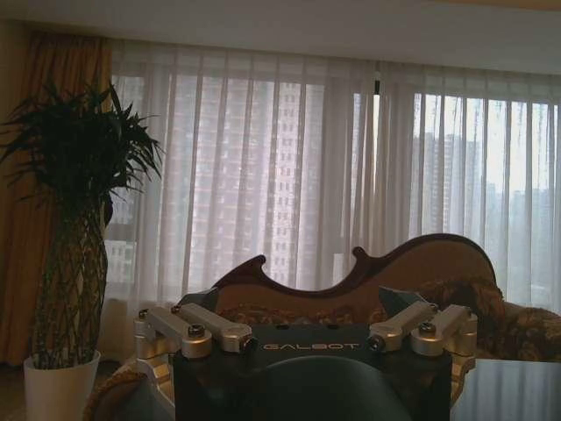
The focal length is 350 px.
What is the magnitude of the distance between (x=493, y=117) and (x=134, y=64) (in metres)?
2.794

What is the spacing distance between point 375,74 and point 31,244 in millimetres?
2760

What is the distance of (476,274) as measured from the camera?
1.805m

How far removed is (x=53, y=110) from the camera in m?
1.675

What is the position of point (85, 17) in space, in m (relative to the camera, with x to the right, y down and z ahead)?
(-1.229, -1.223, 2.131)

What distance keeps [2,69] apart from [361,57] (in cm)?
237.7

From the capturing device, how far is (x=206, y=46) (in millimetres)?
2587

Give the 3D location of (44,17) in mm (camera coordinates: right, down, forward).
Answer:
(-1499, -1234, 2153)

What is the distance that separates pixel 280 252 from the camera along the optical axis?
254.2 centimetres

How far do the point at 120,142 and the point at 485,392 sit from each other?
66.49 inches

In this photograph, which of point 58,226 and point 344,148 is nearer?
point 58,226

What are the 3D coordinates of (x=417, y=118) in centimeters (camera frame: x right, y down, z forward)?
(104.8, -73.9, 267.9)

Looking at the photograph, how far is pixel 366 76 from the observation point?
2655 millimetres

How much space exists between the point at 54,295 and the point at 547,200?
339.0 centimetres

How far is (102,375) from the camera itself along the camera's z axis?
2.156 meters

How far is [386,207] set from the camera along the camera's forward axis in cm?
261.9

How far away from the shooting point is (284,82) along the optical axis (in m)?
2.609

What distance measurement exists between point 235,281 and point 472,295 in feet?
3.979

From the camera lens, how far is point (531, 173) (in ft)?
8.818

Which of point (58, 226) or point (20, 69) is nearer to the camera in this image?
point (58, 226)
